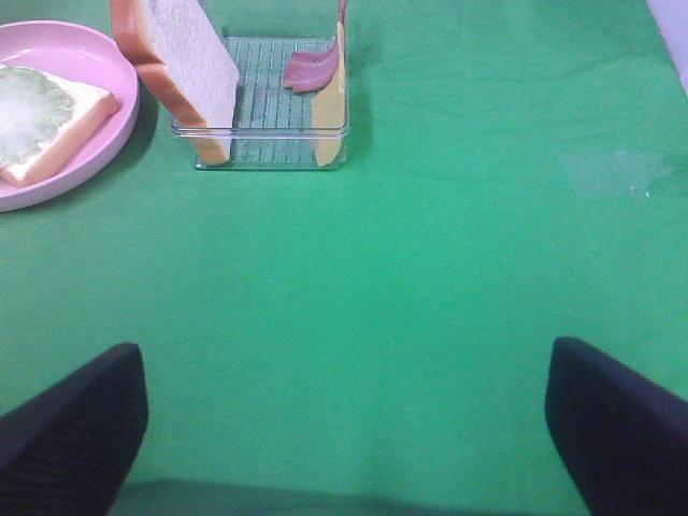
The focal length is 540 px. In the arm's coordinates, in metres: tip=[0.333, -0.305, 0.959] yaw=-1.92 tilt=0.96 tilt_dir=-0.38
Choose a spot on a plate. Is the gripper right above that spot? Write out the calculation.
Plate: pixel (115, 128)
Spot straight below the gripper: (313, 514)
Offset right in the picture ≈ -0.168 m
Offset up in the picture ≈ 0.279 m
Picture right, in the arm's axes = (cos(yaw), sin(yaw)) = (cos(-1.92), sin(-1.92)) = (-0.342, -0.940)
Picture up, in the arm's axes = (-sin(yaw), cos(yaw)) = (0.940, -0.342)
Move = offset right × picture right + offset up × picture up = -0.168 × (-0.342, -0.940) + 0.279 × (0.940, -0.342) = (0.320, 0.063) m
Goal = tip + move = (0.333, -0.305) + (0.320, 0.063) = (0.653, -0.242) m
Length of the move = √(0.320² + 0.063²) = 0.326 m
Lined up (within 0.02 m)? 0.326 ≥ 0.02, so no
